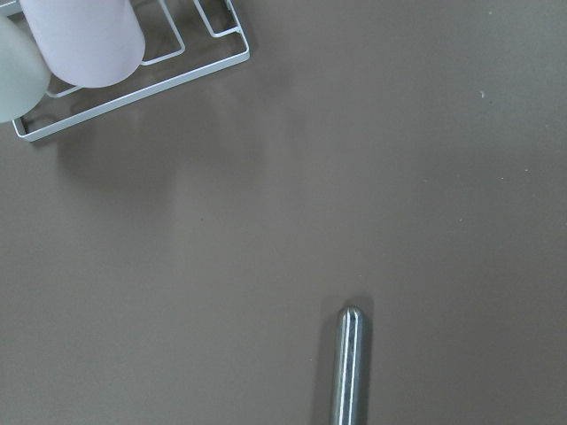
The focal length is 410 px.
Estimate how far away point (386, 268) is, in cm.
37.7
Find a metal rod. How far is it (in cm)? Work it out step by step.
Position in the image: (345, 409)
Endpoints: (335, 365), (362, 366)
Size in pixels = sqrt((362 - 335)^2 + (366 - 365)^2) = 27 px
Actual size ≈ 2.4 cm
Depth = focal length * actual size / size in pixels = 410 * 2.4 / 27 = 36.4 cm
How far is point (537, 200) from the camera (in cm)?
38.8
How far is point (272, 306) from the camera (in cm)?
37.1
